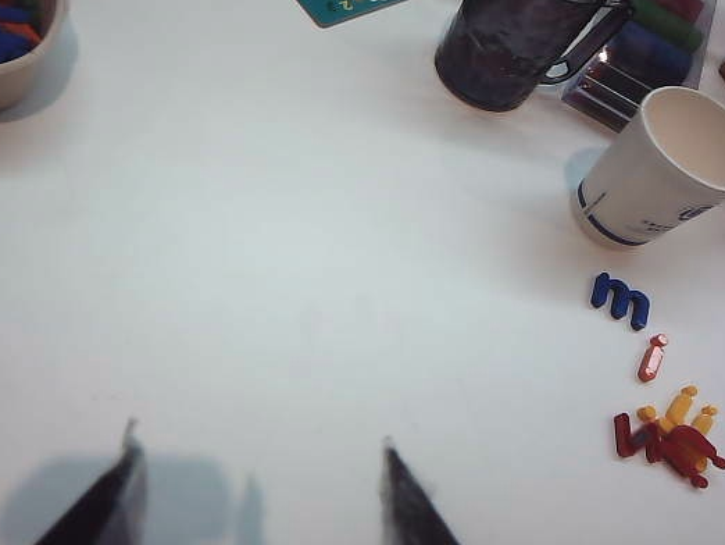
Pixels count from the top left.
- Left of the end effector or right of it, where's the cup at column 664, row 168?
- right
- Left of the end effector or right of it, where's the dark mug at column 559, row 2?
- right
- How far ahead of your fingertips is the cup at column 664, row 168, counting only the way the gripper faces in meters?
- 0.238 m
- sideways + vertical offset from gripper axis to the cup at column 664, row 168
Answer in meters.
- 0.186 m right, then 0.075 m down
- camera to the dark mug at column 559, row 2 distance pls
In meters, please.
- 0.364 m
